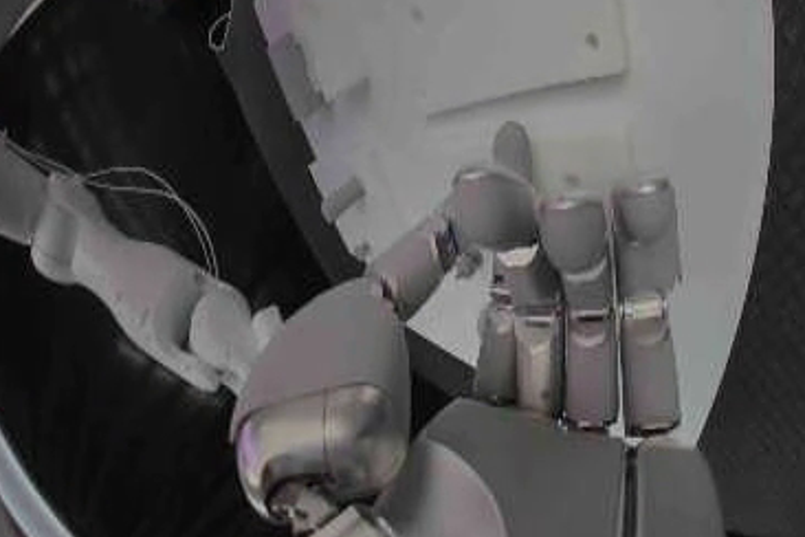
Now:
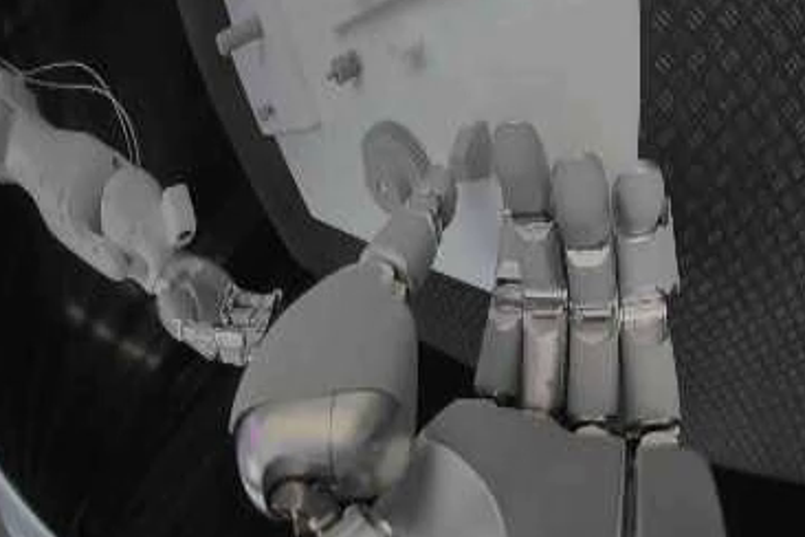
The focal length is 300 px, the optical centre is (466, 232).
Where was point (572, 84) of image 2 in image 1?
[681, 338]
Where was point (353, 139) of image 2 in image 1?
[463, 301]
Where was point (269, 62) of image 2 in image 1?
[369, 213]
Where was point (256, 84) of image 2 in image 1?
[348, 221]
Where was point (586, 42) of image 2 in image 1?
[697, 319]
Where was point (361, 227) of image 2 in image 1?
[457, 350]
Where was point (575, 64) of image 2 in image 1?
[685, 329]
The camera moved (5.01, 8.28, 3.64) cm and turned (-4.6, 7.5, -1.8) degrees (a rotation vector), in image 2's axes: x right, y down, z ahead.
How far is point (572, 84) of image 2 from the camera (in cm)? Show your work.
In image 1: (681, 338)
Lens distortion: too large to triangulate
Estimated depth ≈ 10.8 cm
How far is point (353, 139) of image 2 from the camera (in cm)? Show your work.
In image 1: (463, 301)
Lens distortion: too large to triangulate
Estimated depth ≈ 21.6 cm
